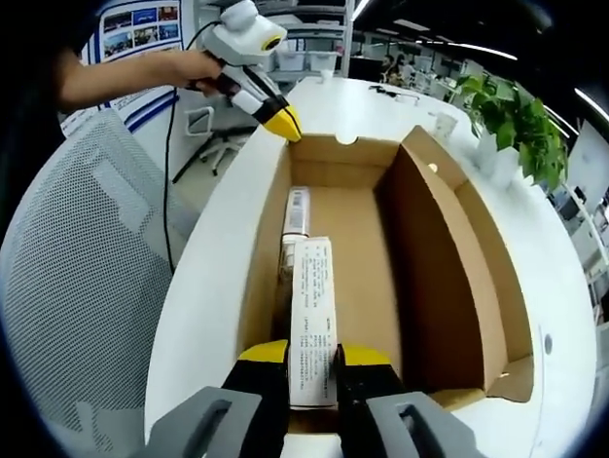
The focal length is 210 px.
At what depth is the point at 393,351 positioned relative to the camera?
158mm

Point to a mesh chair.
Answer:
(80, 308)

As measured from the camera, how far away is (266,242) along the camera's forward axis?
0.166 meters

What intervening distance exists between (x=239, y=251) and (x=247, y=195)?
10.3 cm

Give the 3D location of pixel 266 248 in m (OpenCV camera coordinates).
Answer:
(-0.031, 0.015, 0.165)

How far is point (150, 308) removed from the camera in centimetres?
20.5

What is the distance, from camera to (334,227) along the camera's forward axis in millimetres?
254

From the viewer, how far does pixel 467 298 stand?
0.110 m

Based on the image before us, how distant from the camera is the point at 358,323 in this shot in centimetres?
17.9

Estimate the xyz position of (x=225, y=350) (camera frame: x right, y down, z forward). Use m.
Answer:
(-0.079, 0.116, 0.165)

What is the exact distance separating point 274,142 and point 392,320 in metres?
0.396

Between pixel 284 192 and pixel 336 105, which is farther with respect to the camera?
pixel 336 105

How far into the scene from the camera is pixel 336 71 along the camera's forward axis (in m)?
1.617

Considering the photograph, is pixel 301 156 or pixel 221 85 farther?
pixel 301 156

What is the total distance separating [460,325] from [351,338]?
0.329 feet

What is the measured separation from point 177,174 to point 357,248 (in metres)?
1.967

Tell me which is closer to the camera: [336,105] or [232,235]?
[232,235]

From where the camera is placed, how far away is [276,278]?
0.639ft
